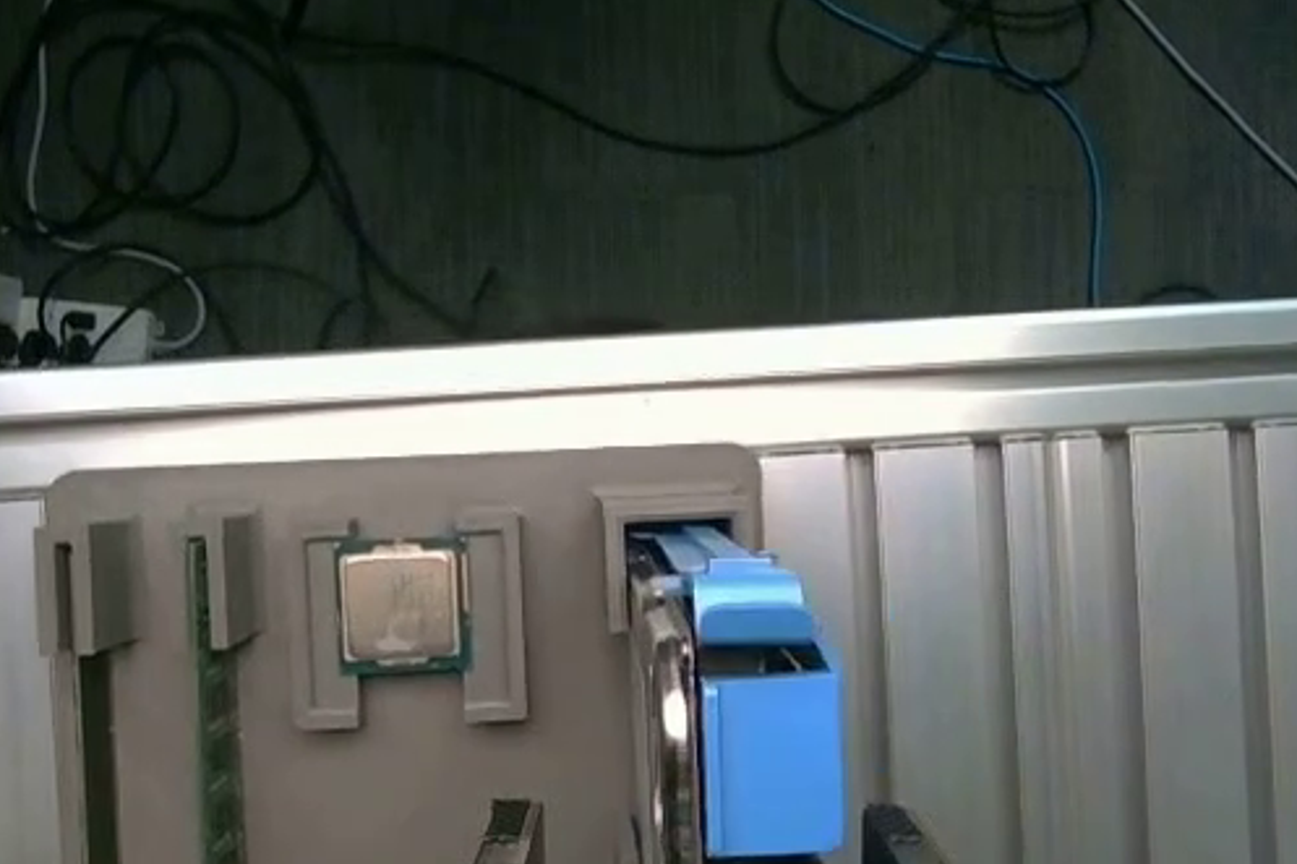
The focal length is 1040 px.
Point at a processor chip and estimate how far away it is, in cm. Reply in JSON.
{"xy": [400, 588], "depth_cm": 28.7}
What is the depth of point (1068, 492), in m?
0.313
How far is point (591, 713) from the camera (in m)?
0.300
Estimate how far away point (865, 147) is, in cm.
115.3
